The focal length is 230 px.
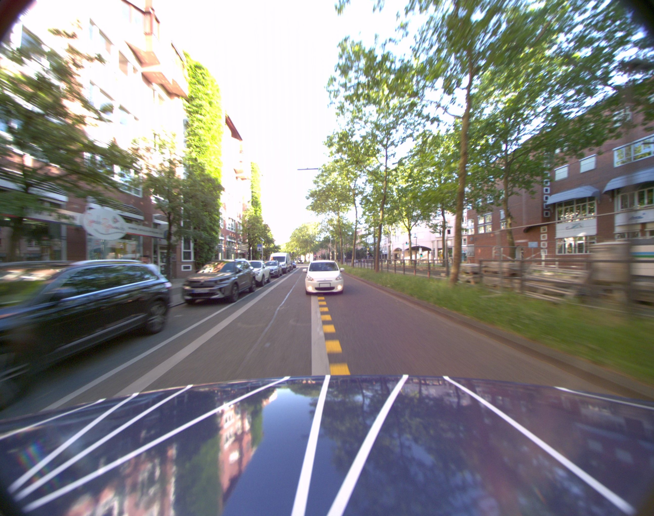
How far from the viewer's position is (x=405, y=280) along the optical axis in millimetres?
10751

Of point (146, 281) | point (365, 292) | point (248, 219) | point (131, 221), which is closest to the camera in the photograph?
point (146, 281)

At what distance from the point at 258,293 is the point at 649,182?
1365 inches

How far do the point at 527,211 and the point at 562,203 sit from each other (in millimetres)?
3451

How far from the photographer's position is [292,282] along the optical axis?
641 inches

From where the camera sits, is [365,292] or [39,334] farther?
[365,292]

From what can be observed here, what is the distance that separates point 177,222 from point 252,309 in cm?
1183

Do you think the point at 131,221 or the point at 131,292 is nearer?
the point at 131,292

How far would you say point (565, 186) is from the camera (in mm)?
27653

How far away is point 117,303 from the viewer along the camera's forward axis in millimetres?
4051

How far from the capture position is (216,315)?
7.22 m

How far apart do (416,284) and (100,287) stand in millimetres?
9017

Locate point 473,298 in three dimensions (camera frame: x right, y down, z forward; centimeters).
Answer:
(429, 113, 676)

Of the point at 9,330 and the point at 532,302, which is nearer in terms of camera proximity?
the point at 9,330

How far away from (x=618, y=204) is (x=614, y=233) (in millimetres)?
2997

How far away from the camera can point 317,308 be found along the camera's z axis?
25.5 feet

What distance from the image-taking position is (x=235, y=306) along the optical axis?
8.49 m

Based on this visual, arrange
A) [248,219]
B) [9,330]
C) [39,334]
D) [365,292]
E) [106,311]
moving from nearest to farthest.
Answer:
[9,330]
[39,334]
[106,311]
[365,292]
[248,219]

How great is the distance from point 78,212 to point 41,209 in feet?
23.0

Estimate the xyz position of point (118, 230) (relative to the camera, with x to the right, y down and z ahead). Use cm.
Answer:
(-1142, -163, 1248)

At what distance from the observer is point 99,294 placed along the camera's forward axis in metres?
3.84

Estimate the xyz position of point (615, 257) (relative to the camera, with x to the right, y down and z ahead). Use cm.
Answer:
(553, -7, 442)

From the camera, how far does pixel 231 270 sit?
33.8ft
